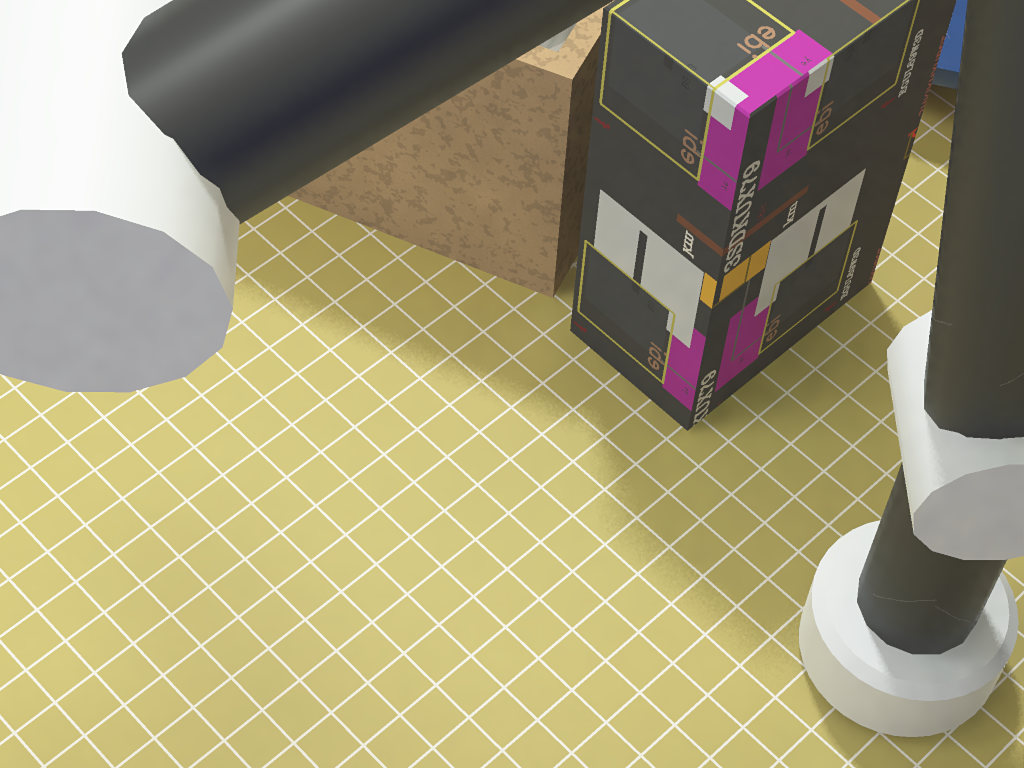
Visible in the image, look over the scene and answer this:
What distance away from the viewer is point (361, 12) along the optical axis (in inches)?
12.90

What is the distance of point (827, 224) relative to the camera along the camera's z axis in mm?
689

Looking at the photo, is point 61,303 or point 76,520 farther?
point 76,520

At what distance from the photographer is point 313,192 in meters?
0.771

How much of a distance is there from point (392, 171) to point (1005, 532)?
11.34 inches

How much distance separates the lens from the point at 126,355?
0.347m

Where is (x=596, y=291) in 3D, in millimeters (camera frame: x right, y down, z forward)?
(31, -34, 713)

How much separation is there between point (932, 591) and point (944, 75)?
0.866 ft

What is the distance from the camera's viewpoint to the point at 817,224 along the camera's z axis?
0.682 meters

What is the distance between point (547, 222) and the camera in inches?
28.40

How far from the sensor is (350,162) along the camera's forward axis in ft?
2.446

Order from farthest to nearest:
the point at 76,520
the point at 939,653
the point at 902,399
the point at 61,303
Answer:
the point at 76,520 > the point at 939,653 > the point at 902,399 > the point at 61,303

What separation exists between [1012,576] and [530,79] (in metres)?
0.243

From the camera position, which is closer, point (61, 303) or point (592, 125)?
point (61, 303)

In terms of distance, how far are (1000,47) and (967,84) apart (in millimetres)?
22

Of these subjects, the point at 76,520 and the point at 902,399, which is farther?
the point at 76,520

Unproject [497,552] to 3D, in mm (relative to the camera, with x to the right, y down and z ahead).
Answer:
(-5, 59, 689)

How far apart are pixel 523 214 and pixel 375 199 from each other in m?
0.066

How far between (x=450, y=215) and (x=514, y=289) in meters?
0.039

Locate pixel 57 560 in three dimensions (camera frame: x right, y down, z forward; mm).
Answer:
(-158, 61, 681)

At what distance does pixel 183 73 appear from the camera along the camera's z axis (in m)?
0.330

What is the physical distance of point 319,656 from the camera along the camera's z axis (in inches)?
26.12

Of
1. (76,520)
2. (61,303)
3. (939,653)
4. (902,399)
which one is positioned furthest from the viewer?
(76,520)
